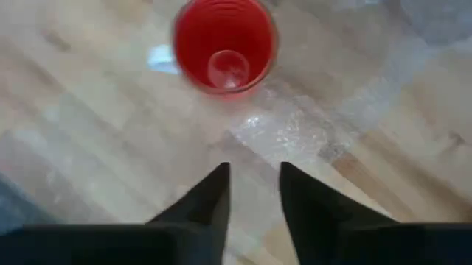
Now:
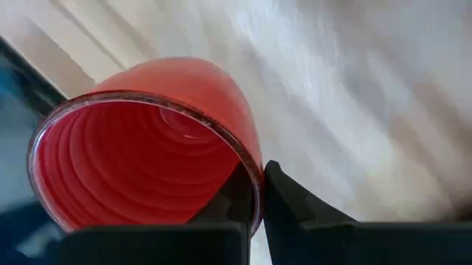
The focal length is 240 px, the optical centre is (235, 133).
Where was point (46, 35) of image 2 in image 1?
[24, 143]
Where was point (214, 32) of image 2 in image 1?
[197, 122]
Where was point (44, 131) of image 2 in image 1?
moved
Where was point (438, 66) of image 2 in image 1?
[397, 129]
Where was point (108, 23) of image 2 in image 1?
[91, 125]
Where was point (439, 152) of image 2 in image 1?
[423, 205]
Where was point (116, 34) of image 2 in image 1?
[100, 135]
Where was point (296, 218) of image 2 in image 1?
on the gripper
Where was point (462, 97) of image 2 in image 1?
[424, 153]
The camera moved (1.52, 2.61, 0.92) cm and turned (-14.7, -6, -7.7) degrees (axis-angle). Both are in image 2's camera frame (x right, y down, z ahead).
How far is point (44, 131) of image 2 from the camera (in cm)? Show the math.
In image 1: it moved, so can't triangulate
Depth by eye ≈ 8.8 cm
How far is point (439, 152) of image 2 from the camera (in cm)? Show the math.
In image 1: (423, 205)
Lens distortion: small
With the camera's turn undone = (423, 205) rotated by (14.7, 6, 7.7) degrees = (446, 172)
Shift in y = 172 − 152 = 20 px
Pixels from centre = 172 − 133 = 39 px
Depth = (focal length × move down − pixels from centre × move ahead) / shift = (240 × 2.61 − 39 × 0.92) / 20 = (626.4 − 35.88) / 20 = 590.52 / 20 = 29.5 cm
